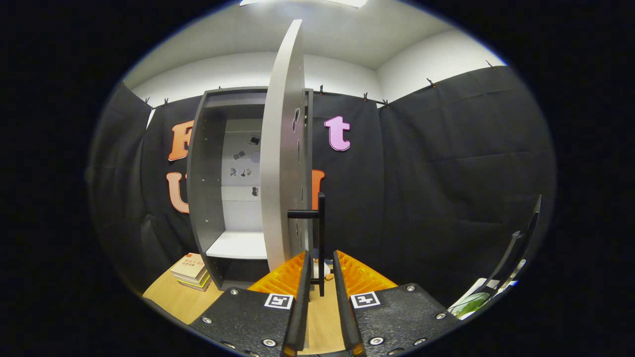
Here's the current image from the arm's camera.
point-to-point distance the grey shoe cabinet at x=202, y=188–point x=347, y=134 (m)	0.892
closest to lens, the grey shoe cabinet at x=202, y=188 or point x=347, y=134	grey shoe cabinet at x=202, y=188
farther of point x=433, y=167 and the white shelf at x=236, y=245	point x=433, y=167
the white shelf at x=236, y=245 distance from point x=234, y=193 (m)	0.275
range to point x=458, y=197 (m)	0.629
